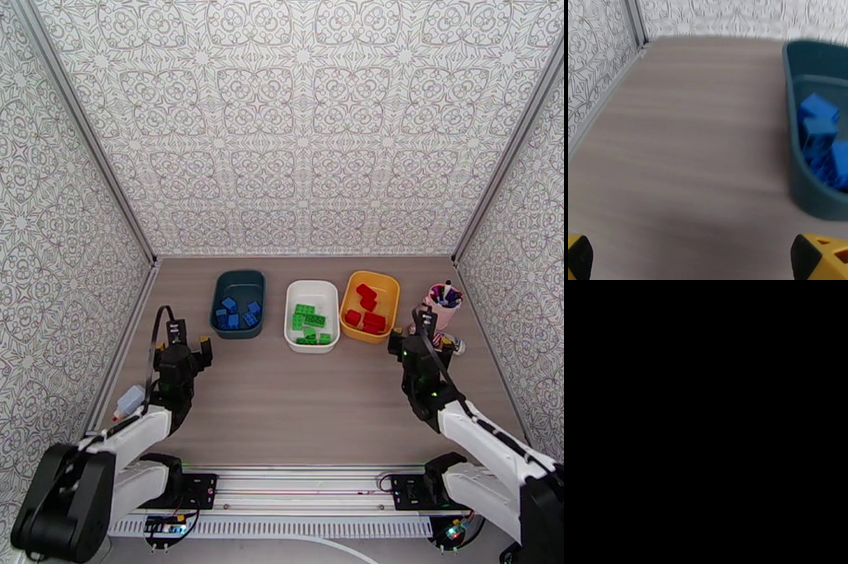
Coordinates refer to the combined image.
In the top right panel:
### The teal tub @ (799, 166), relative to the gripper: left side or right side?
Right

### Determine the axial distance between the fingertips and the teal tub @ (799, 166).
Around 7.3 centimeters

